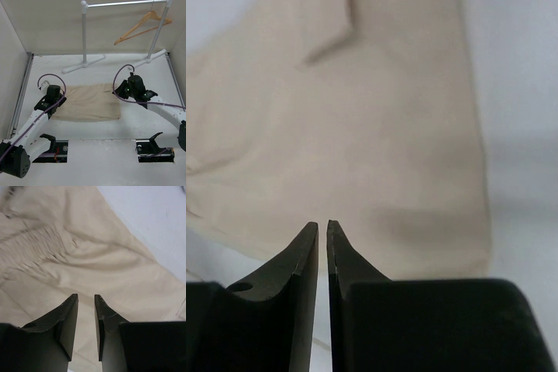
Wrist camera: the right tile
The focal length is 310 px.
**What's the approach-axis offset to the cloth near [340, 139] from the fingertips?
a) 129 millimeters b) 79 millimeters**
a) 129 millimeters

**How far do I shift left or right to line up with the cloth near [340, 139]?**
12 millimeters to the right

